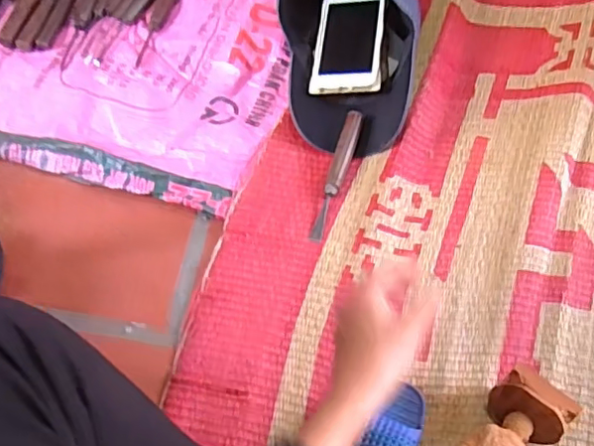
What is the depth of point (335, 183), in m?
0.694
